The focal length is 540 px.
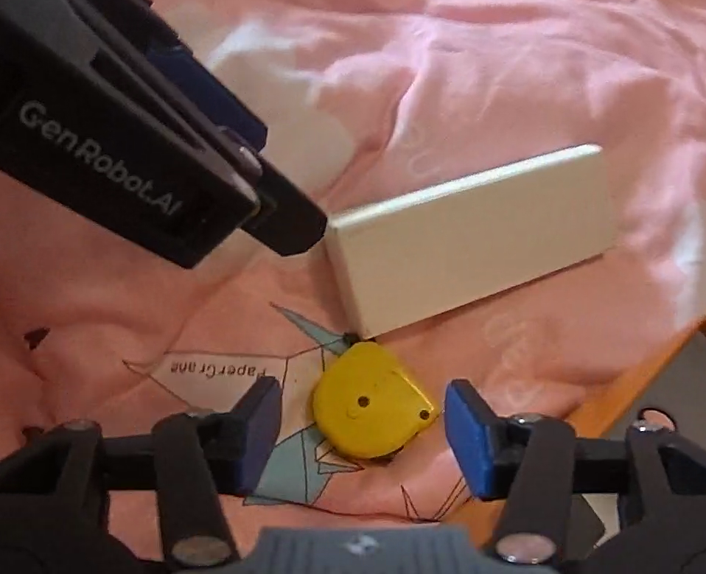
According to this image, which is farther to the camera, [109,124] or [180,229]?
[180,229]

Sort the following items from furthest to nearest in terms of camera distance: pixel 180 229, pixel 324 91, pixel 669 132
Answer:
pixel 669 132
pixel 324 91
pixel 180 229

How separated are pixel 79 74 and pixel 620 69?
36.1cm

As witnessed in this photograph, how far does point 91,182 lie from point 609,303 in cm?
28.1

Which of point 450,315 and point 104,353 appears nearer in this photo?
point 104,353

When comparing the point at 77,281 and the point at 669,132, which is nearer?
the point at 77,281

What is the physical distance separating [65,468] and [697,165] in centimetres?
38.1

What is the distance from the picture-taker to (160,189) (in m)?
0.08

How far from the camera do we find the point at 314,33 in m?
0.29

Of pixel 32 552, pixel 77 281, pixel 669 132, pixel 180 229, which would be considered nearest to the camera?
pixel 32 552

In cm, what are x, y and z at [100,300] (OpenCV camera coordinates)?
(-11.9, 0.7, 24.3)

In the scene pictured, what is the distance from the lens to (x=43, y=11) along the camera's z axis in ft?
0.21

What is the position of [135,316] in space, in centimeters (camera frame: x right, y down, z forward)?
(-10.4, 1.5, 25.1)

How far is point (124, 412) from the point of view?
250 mm

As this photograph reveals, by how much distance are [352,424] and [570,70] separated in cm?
25.2

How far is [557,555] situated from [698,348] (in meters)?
0.18

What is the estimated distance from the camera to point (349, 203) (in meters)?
0.28

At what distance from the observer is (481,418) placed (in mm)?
109

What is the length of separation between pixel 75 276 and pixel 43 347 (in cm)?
4.5

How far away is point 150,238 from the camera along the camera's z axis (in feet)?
0.30

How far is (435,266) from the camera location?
0.887 feet

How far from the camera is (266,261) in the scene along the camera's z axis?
28.4cm

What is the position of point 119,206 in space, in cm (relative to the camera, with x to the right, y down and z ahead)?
(-3.7, -1.2, 8.2)
